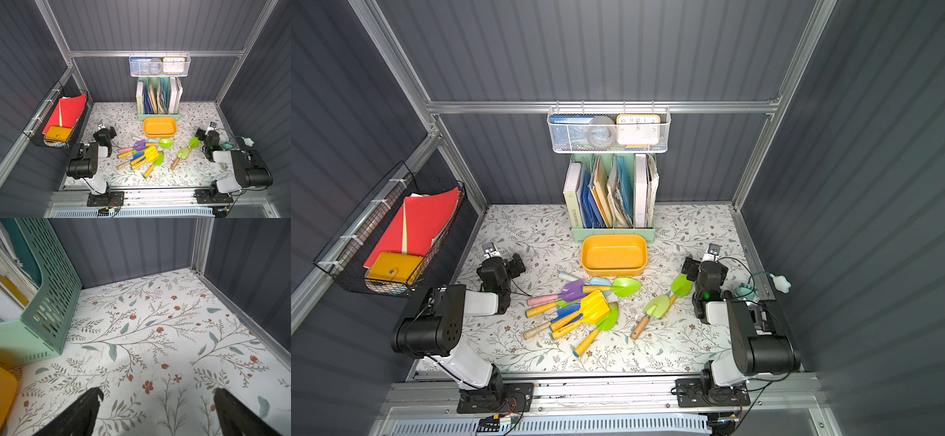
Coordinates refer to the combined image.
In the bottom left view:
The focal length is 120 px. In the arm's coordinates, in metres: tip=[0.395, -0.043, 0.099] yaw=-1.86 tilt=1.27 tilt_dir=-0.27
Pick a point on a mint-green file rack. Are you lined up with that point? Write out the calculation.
Mint-green file rack: pixel (46, 302)
Spot straight below the gripper: (163, 421)
Gap right in the picture ≈ -0.208 m
Gap up in the picture ≈ 0.151 m
Picture right, in the arm's axes = (cos(yaw), sin(yaw)) = (cos(-1.86), sin(-1.86)) = (-0.285, -0.958)
Picture up, in the arm's axes = (-sin(yaw), cos(yaw)) = (0.958, -0.285)
Move = gap right × picture right + gap up × picture up = -0.208 × (-0.285, -0.958) + 0.151 × (0.958, -0.285) = (0.204, 0.156) m
Goal = tip + move = (0.395, -0.043) + (0.204, 0.156) = (0.599, 0.113) m
Distance to move = √(0.204² + 0.156²) = 0.257 m
Lined up (within 0.02 m)? 0.257 ≥ 0.02, so no
